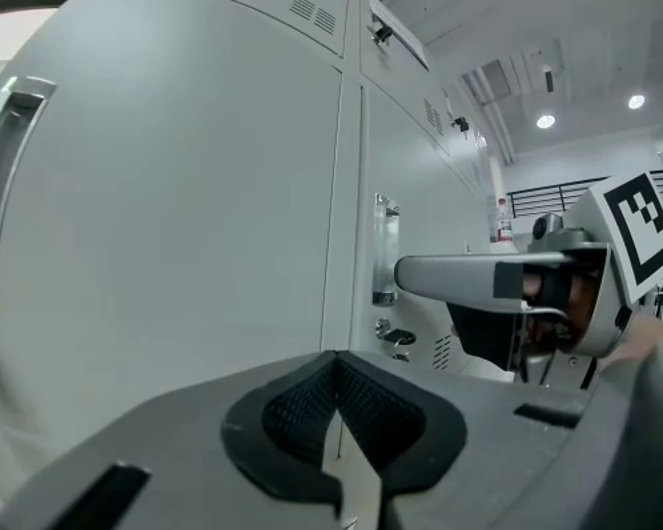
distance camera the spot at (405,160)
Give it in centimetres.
about 23.6 centimetres

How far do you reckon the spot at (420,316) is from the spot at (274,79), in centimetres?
about 29.3 centimetres

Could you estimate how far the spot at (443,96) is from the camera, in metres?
about 0.399 metres

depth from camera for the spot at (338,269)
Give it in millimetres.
about 165 millimetres

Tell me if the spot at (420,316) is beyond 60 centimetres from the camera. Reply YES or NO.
NO

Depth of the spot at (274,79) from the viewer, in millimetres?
about 123 millimetres

